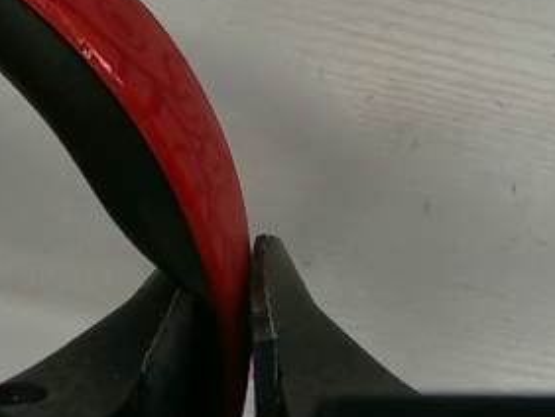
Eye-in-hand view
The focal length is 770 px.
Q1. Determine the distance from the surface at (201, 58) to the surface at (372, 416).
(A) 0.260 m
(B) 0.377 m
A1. A

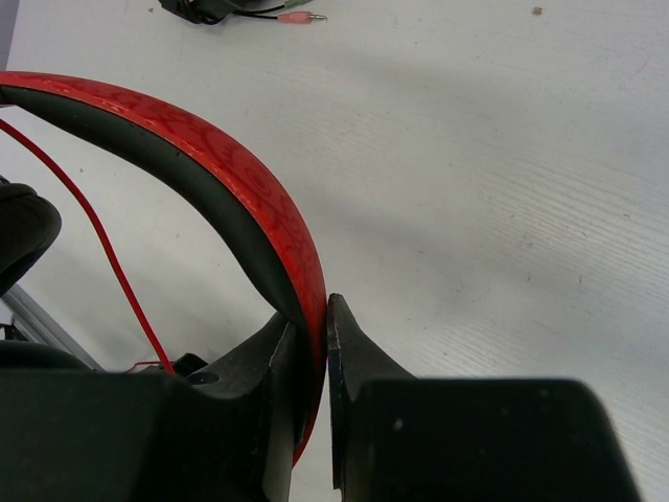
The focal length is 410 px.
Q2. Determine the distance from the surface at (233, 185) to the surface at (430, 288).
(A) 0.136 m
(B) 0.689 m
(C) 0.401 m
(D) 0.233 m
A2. D

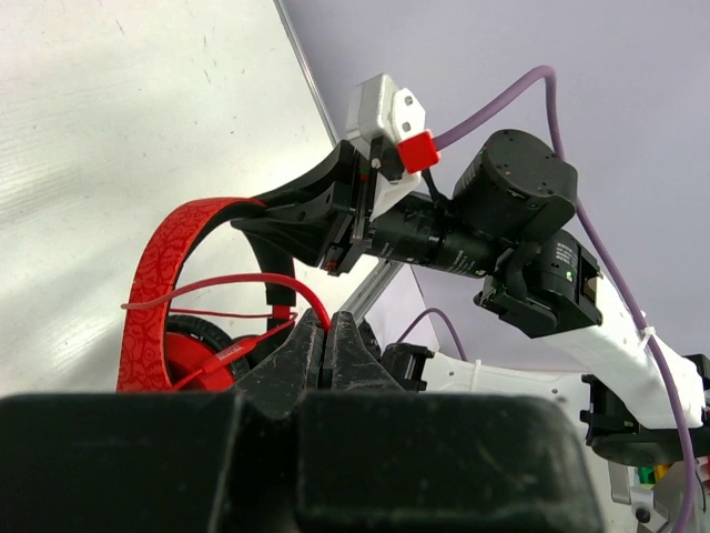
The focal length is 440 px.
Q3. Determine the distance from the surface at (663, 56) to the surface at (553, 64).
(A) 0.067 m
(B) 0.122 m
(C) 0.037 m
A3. B

